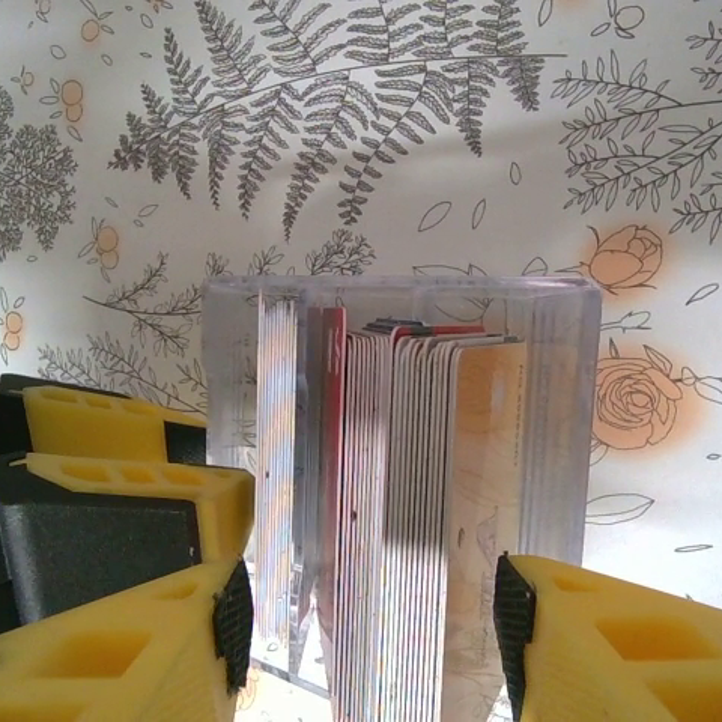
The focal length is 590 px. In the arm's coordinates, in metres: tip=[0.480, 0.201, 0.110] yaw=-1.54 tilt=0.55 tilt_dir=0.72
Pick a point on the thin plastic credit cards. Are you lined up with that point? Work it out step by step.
Thin plastic credit cards: pixel (406, 495)
Going straight down, the gripper lands at: (399, 557)
Gap right in the picture ≈ 0.002 m
Gap up in the picture ≈ 0.011 m
Picture right, in the arm's axes = (cos(yaw), sin(yaw)) = (cos(-1.54), sin(-1.54)) = (0.031, -1.000)
Picture up, in the arm's axes = (-sin(yaw), cos(yaw)) = (1.000, 0.031)
Move = gap right · picture right + gap up · picture up = 0.002 · (0.031, -1.000) + 0.011 · (1.000, 0.031) = (0.011, -0.002) m
New position = tip + move = (0.480, 0.201) + (0.011, -0.002) = (0.491, 0.199) m
Length of the move = √(0.011² + (-0.002)²) = 0.011 m
Lined up (within 0.02 m)? 0.011 < 0.02, so yes
